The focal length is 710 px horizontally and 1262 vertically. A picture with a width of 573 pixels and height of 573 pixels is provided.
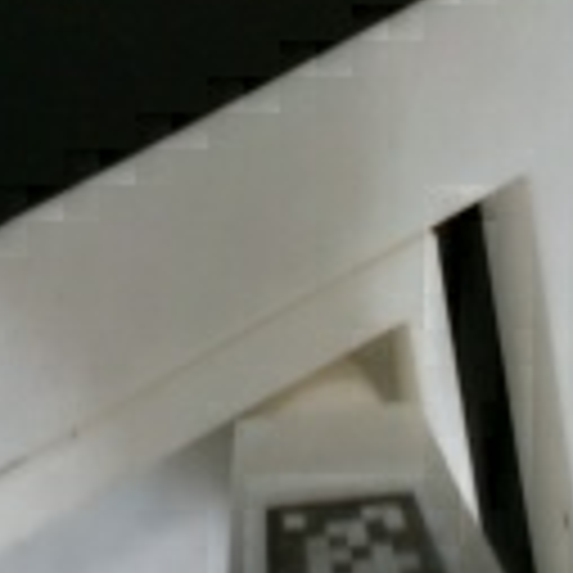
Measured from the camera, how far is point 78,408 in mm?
113

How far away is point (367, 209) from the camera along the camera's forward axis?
113 millimetres

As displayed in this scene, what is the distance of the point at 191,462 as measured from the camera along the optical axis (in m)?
0.141

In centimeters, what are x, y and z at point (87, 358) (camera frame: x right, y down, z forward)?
(-3.1, 0.6, 11.3)

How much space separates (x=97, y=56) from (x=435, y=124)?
2.53 inches

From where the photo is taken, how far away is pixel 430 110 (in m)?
0.113

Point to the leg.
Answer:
(345, 566)

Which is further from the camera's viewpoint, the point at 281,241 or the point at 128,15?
the point at 128,15

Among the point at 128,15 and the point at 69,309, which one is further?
the point at 128,15

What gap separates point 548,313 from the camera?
0.386 ft

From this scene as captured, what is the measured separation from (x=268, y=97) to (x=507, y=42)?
3.9cm

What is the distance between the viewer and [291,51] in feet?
0.453

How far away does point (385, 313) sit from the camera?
0.379 feet

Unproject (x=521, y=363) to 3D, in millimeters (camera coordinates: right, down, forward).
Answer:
(43, 8, 129)

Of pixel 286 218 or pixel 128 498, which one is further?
pixel 128 498

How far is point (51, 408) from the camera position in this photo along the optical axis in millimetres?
113

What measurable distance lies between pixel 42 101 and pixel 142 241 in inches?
1.46

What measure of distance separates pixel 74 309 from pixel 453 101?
0.062m
